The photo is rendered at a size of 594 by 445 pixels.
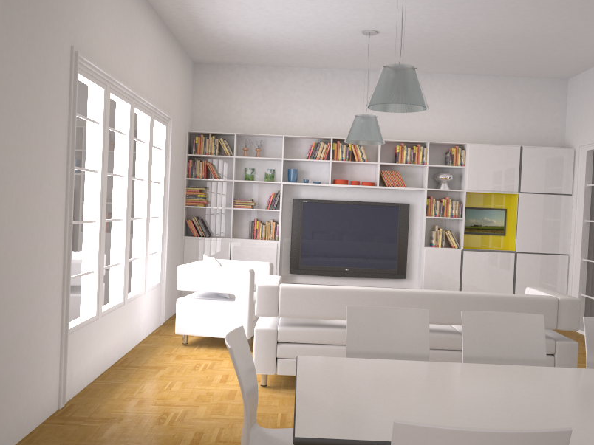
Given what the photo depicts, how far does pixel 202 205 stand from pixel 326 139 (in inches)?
78.1

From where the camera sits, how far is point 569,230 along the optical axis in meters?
9.04

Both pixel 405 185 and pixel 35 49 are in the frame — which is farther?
pixel 405 185

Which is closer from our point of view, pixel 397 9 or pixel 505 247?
pixel 397 9

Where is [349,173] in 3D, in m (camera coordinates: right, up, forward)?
(0.74, 0.70, 9.35)

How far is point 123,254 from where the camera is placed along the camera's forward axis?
20.2ft

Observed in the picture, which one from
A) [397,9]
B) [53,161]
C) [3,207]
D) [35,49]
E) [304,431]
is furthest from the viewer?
[397,9]

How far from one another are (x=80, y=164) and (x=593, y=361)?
148 inches

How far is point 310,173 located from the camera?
30.7 ft

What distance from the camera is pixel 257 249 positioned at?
908 cm

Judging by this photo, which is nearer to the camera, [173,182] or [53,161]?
[53,161]

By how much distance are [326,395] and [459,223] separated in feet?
23.0

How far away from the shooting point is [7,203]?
3.66 m

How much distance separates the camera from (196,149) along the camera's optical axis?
913 centimetres

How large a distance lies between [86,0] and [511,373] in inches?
151

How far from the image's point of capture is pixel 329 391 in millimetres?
2718

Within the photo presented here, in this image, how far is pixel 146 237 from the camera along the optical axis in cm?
699

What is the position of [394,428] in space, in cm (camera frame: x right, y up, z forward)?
(26, -55, 174)

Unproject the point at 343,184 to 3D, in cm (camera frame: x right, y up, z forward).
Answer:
(65, 52, 907)

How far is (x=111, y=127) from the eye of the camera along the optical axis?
18.7 feet

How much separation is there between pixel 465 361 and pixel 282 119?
628 centimetres

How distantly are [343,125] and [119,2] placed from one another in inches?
174

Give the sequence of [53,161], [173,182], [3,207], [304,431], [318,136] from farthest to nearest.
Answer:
[318,136], [173,182], [53,161], [3,207], [304,431]
